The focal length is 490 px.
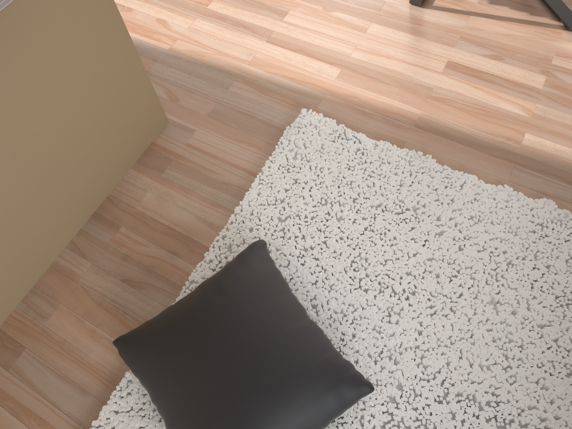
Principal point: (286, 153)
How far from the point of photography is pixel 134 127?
1.99 m

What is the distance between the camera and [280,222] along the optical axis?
1.87 m

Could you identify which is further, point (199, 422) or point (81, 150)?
point (81, 150)

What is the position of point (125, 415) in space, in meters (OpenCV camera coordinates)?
(-0.49, 0.81, 1.52)

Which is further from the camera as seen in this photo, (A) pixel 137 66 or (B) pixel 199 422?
(A) pixel 137 66

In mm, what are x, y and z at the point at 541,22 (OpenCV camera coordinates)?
(1222, -627, 2351)

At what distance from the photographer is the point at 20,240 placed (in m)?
1.67

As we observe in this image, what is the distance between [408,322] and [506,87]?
1152 millimetres

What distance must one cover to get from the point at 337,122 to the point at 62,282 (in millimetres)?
1247

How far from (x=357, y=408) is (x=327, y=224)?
610 mm

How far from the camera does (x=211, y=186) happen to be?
6.52ft

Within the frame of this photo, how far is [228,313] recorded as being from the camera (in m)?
1.48

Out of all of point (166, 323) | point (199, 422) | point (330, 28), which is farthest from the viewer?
point (330, 28)

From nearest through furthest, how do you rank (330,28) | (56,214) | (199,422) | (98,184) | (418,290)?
(199,422), (418,290), (56,214), (98,184), (330,28)

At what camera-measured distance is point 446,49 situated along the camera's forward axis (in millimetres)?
2300

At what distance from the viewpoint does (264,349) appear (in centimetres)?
142

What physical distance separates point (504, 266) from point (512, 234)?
0.13 metres

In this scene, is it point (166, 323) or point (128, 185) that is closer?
point (166, 323)

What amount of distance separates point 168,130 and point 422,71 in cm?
117

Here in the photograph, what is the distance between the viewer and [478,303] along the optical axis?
163cm

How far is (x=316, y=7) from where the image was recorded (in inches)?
99.6

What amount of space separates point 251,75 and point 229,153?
1.45 ft

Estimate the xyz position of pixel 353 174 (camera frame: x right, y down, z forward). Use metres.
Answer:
(0.26, 0.08, 1.92)
